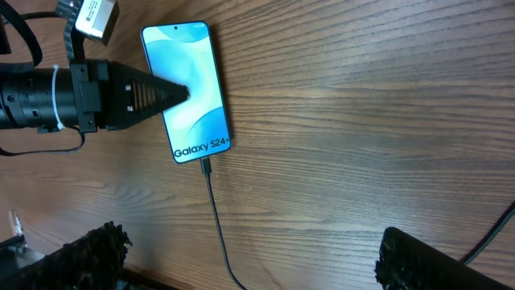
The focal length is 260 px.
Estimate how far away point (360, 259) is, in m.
0.32
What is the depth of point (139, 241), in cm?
50.9
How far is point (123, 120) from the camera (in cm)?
25.7
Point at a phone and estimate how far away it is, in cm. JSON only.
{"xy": [178, 43], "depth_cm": 28.8}
